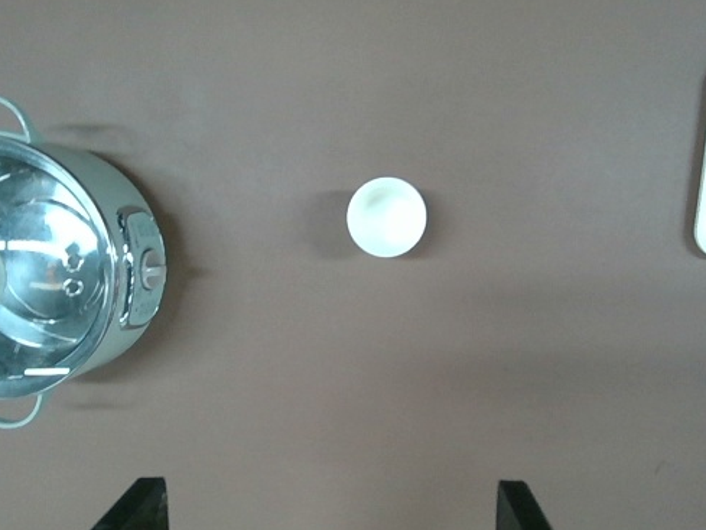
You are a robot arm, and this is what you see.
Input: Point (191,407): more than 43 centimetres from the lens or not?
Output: Yes
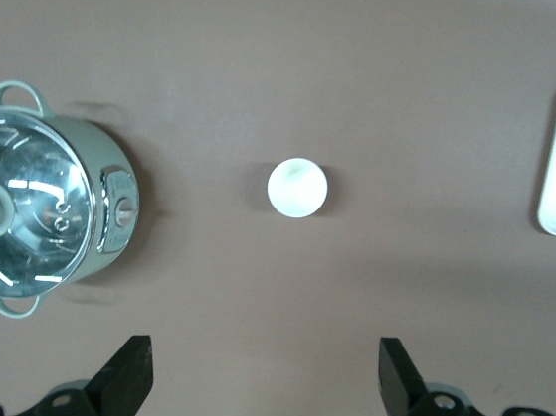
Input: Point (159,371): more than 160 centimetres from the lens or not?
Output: No
